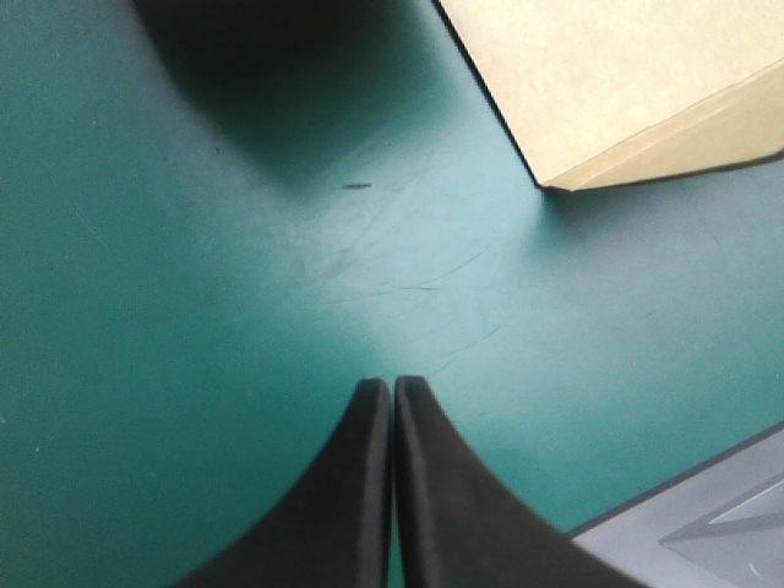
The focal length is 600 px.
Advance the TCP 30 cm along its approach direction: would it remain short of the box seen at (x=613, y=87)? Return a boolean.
False
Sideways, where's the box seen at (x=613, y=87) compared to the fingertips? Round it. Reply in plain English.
8 cm right, roughly.
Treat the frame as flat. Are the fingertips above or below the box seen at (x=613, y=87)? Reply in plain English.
The fingertips appear below the box seen at (x=613, y=87) in the frame.
